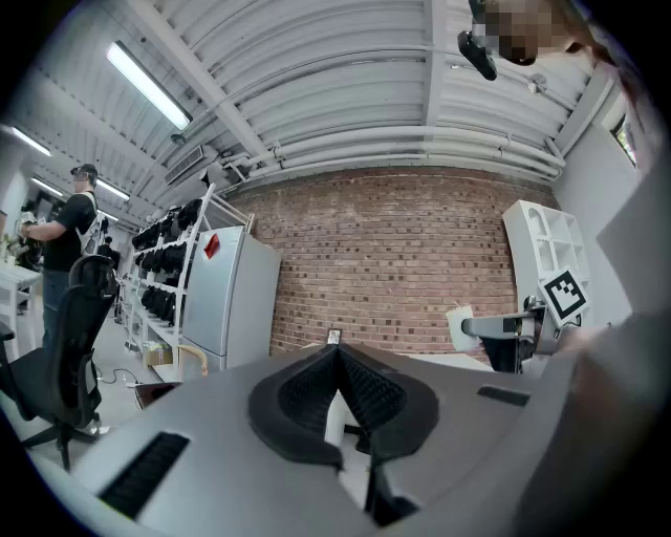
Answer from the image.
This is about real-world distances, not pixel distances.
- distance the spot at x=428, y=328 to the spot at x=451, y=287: 0.37 m
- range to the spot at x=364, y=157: 1.38 m
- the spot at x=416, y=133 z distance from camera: 1.04 m
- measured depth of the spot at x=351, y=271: 1.32 m
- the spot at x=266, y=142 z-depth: 1.59 m
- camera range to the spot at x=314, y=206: 1.58 m
